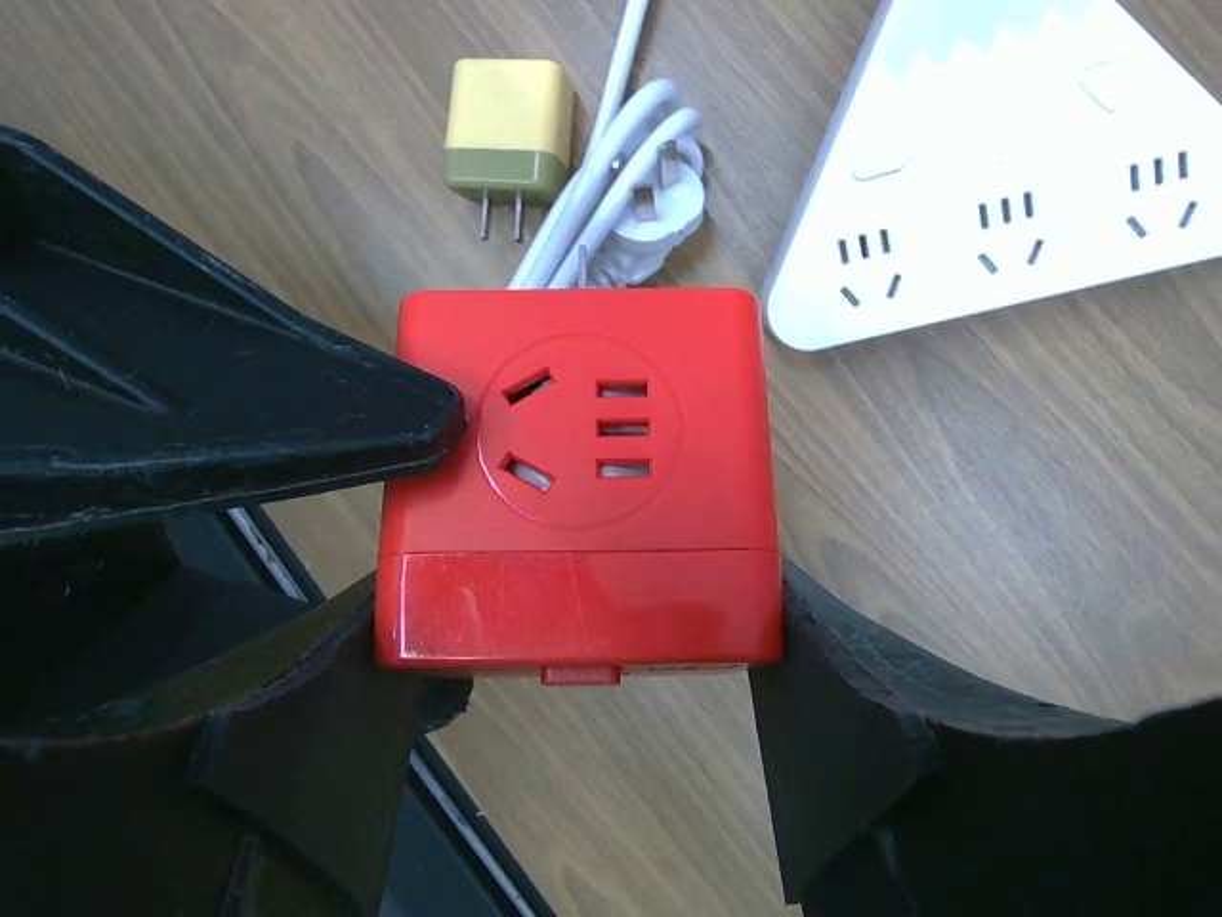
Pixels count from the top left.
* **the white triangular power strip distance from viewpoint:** 21.8 cm
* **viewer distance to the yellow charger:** 27.1 cm
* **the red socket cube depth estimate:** 11.2 cm
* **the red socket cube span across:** 5.8 cm
